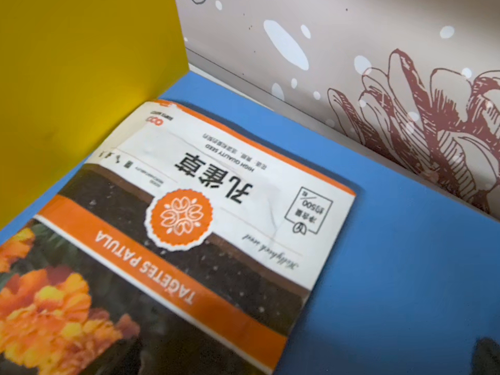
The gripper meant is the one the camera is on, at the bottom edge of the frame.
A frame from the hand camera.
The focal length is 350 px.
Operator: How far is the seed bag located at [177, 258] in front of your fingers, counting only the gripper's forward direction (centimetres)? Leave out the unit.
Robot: 3.3
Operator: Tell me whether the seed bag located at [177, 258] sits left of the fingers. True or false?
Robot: true
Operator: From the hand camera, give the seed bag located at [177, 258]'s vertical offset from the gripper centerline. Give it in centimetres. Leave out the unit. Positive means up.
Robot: 0.3
